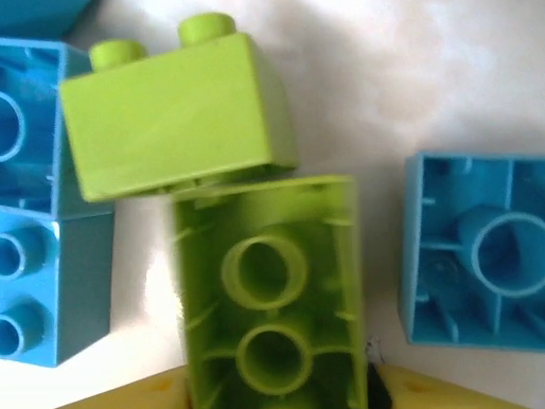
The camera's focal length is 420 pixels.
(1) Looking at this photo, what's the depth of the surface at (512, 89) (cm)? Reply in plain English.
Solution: The camera sees the surface at (512, 89) at a depth of 8.3 centimeters.
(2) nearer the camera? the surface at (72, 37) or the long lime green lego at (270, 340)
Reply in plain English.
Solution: The surface at (72, 37) and the long lime green lego at (270, 340) differ in depth, and the closer of them is the long lime green lego at (270, 340).
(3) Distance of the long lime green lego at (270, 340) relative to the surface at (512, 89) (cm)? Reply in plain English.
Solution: The actual distance between the surface at (512, 89) and the long lime green lego at (270, 340) is close to 6.9 centimeters.
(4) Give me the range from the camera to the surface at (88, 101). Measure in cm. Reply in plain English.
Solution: The distance between the camera and the surface at (88, 101) comes out to 6.7 centimeters.
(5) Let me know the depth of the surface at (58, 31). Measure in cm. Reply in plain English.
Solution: By my estimate, the surface at (58, 31) is 9.8 centimeters from the camera.
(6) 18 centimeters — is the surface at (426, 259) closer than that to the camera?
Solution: Yes.
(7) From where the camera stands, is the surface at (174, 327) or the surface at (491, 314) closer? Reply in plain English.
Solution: Of the surface at (491, 314) and the surface at (174, 327), the one nearer the lens is the surface at (491, 314).
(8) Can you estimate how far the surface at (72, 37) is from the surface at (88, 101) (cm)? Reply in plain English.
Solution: Straight-line distance, the surface at (88, 101) to the surface at (72, 37): 4.4 centimeters.
